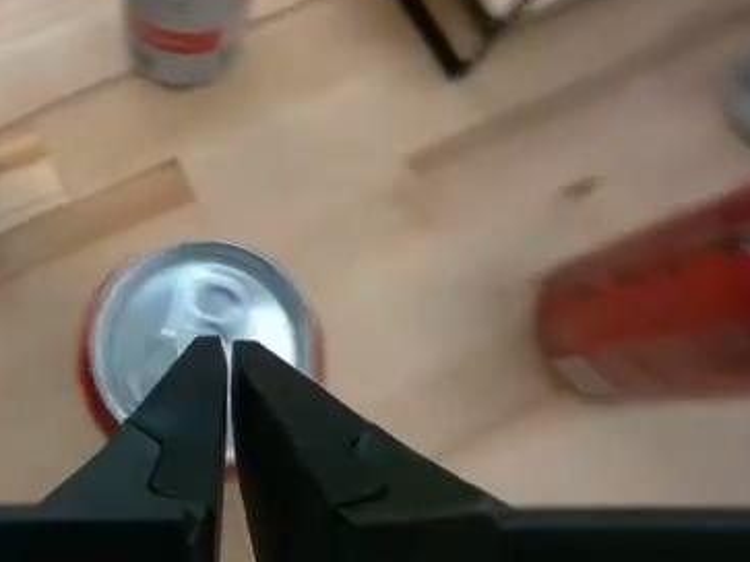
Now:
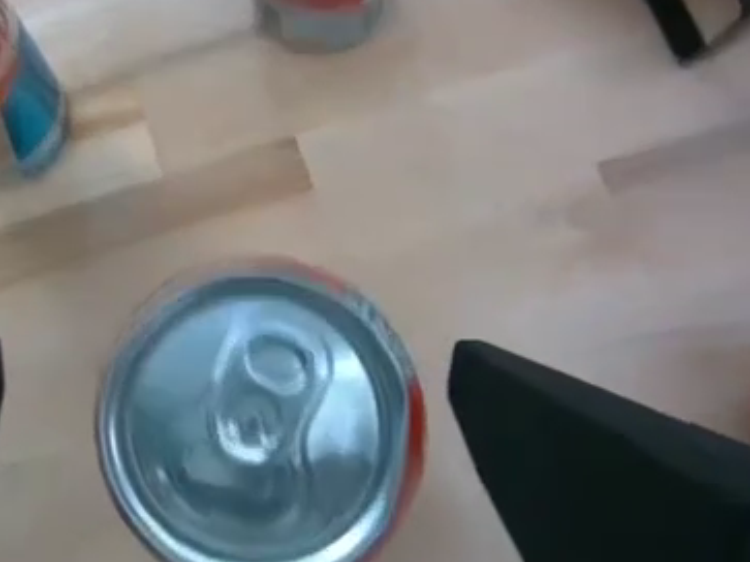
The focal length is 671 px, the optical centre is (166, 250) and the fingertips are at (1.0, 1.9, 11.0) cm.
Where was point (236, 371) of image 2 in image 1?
[187, 312]
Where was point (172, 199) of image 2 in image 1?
[81, 219]
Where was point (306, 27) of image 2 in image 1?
[176, 69]
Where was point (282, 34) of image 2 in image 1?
[156, 75]
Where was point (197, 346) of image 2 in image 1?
[155, 302]
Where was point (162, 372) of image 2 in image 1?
[133, 323]
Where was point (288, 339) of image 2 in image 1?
[220, 285]
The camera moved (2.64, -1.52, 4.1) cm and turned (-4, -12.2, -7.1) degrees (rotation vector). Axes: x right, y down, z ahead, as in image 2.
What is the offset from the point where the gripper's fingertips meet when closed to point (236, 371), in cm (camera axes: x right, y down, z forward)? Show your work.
Match in image 1: (187, 312)
Lens distortion: small
Without the rotation = (187, 312) rotated by (4, 12.2, 7.1) degrees = (327, 277)
Shift in y = 277 - 371 = -94 px
Pixels from centre = 277 - 250 = 27 px
Depth = (focal length * move down - pixels from centre * move ahead) / shift = (671 * (-1.52) - 27 * 4.1) / (-94) = (-1019.92 - 110.7) / (-94) = -1130.62 / (-94) = 12.0 cm
Right of the camera = (x - centre x) * depth / focal length = (236 - 166) * 12.0 / 671 = 1.3 cm
Down from the camera = (y - centre y) * depth / focal length = (371 - 250) * 12.0 / 671 = 2.2 cm
From the fingertips = (right, down, depth) - fingertips = (1.3, 2.2, 12.0) - (1.0, 1.9, 11.0) = (0.3, 0.3, 1.0) cm
Between the fingers? maybe
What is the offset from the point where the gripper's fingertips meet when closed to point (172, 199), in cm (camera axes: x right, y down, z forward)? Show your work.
Match in image 1: (81, 219)
Lens distortion: small
Without the rotation = (81, 219) rotated by (4, 12.2, 7.1) degrees = (232, 171)
Shift in x = 232 - 172 = 60 px
Pixels from centre = 232 - 166 = 66 px
Depth = (focal length * move right - pixels from centre * move ahead) / shift = (671 * 2.64 - 66 * 4.1) / 60 = (1771.44 - 270.6) / 60 = 1500.84 / 60 = 25.0 cm
Right of the camera = (x - centre x) * depth / focal length = (172 - 166) * 25.0 / 671 = 0.2 cm
Down from the camera = (y - centre y) * depth / focal length = (199 - 250) * 25.0 / 671 = -1.9 cm
From the fingertips = (right, down, depth) - fingertips = (0.2, -1.9, 25.0) - (1.0, 1.9, 11.0) = (-0.8, -3.8, 14.0) cm
Between the fingers? no
